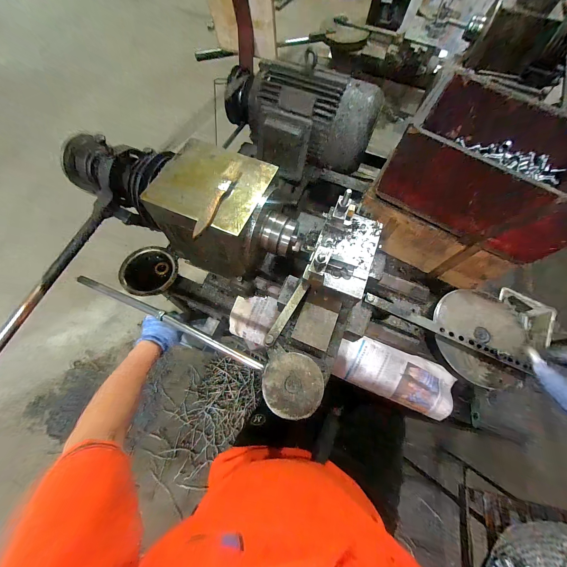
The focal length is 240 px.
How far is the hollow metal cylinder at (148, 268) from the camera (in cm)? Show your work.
Edges: (118, 271), (178, 271)
Actual size ≈ 14.9 cm
Size in pixels = 178 - 118 = 60 px
Distance = focal length × actual size / size in pixels = 240 × 14.9 / 60 = 59.6 cm
